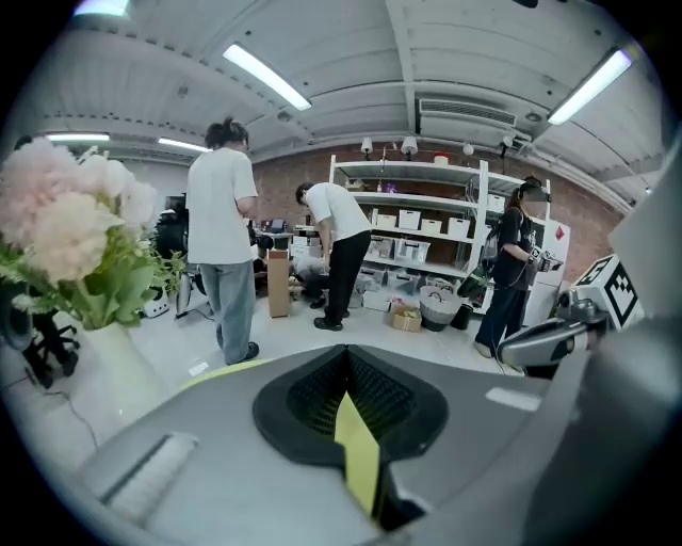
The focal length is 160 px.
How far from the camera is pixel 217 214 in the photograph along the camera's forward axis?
0.628 metres

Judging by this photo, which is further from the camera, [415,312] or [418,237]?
[418,237]

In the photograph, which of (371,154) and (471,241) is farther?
(371,154)

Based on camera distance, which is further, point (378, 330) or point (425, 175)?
point (425, 175)

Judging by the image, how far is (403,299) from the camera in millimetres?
2015

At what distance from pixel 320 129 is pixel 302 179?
40.94 inches

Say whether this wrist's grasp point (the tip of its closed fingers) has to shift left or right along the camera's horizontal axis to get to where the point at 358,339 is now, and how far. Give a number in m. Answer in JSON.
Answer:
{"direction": "right", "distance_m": 0.137}

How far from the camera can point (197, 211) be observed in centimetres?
61.1

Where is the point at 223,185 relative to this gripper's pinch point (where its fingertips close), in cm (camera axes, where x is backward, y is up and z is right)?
(-49.4, 45.7, -56.7)

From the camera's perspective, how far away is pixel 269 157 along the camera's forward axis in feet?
9.888

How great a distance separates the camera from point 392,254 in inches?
78.20

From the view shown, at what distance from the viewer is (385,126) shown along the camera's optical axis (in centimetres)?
213.6

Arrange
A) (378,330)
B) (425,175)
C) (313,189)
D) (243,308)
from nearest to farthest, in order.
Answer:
(243,308), (313,189), (378,330), (425,175)

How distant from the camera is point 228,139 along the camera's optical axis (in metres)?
0.621

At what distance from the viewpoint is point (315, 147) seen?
2.614 meters

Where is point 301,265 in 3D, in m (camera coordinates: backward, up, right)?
(-1.756, 0.063, -0.457)

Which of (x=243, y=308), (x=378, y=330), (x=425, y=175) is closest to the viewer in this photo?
(x=243, y=308)

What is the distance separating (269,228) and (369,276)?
2.348 meters

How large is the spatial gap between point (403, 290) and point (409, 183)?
1.602m

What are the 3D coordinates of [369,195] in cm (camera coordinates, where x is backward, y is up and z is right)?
(-192.3, 95.4, 34.4)

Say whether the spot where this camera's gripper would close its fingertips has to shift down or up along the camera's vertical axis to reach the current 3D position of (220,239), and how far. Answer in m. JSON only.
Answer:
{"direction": "up", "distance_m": 0.202}

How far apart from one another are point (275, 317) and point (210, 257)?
104.2cm

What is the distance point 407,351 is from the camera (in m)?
1.226

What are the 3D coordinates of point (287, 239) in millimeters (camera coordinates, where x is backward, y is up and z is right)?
(-3119, 630, -1108)

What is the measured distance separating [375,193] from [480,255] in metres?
1.482

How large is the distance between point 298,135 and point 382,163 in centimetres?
187.8

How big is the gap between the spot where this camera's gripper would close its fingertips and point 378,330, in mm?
1542
